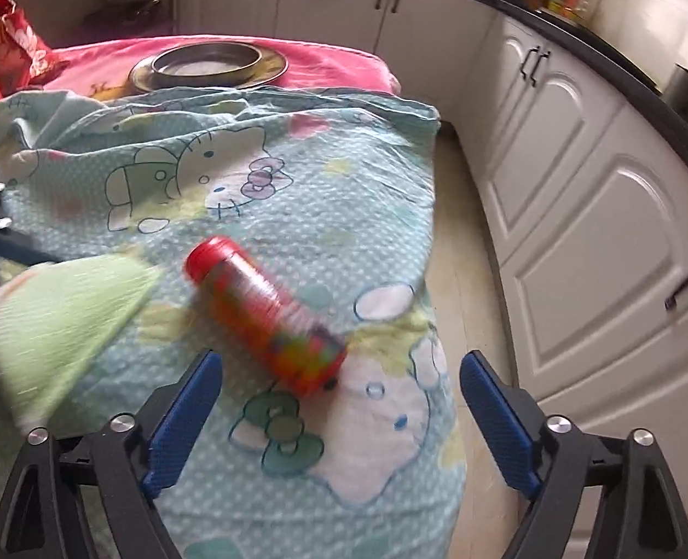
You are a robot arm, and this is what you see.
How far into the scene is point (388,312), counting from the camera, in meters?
roughly 0.185 m
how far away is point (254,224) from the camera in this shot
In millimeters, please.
roughly 206 mm
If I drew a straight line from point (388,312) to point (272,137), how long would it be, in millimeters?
roughly 167 mm
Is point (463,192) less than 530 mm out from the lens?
no
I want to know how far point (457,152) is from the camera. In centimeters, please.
roughly 133.6 cm
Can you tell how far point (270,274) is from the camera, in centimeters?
roughly 18.9 cm
